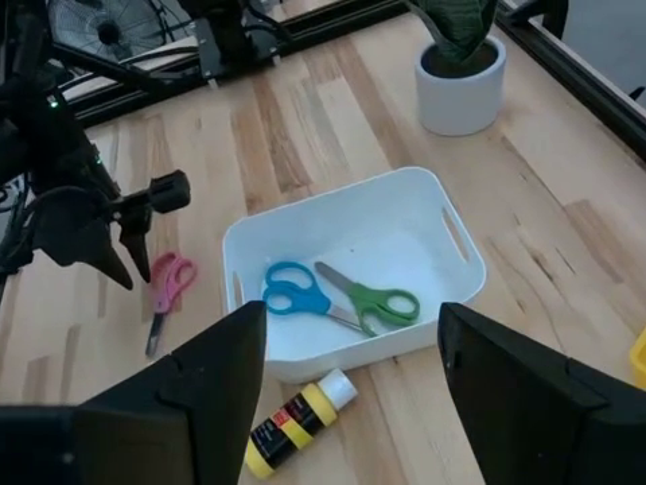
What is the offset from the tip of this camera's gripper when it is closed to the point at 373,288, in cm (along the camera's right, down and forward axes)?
(4.0, 2.5, 30.7)

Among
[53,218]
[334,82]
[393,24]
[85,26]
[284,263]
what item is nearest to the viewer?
[53,218]

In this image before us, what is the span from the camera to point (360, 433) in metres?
0.348

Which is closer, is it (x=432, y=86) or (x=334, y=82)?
(x=432, y=86)

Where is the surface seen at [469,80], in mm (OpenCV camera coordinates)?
(150, -167, 454)

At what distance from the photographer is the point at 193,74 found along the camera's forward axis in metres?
0.687

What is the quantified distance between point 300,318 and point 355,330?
5.4cm

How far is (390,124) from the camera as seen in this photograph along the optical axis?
551 mm

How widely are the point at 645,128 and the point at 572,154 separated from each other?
6.8 centimetres

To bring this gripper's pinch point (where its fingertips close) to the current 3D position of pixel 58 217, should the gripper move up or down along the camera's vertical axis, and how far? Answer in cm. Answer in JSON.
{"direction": "up", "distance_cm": 3.9}

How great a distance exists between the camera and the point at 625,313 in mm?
360

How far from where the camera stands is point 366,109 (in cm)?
57.9

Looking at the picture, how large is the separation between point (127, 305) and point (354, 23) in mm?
540

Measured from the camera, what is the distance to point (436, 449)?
0.330 metres

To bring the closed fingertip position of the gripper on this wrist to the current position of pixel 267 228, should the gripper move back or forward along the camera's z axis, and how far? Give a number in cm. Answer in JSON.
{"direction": "forward", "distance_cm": 29.6}

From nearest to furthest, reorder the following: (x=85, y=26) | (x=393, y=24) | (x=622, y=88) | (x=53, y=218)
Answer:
(x=53, y=218) → (x=393, y=24) → (x=622, y=88) → (x=85, y=26)

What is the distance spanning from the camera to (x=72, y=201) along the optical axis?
13.82 inches

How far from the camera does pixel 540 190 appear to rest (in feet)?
1.464

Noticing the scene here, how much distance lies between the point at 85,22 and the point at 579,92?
8.355 feet

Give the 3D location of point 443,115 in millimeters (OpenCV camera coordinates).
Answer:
(135, -143, 495)

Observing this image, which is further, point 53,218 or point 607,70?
point 607,70

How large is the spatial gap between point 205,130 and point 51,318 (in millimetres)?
319

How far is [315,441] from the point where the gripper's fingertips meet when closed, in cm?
28.0

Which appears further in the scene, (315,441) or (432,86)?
(432,86)

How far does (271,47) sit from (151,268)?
1.303 ft

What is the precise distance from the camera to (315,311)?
0.409 metres

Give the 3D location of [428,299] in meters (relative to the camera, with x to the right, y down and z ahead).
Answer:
(0.095, 0.052, 0.398)
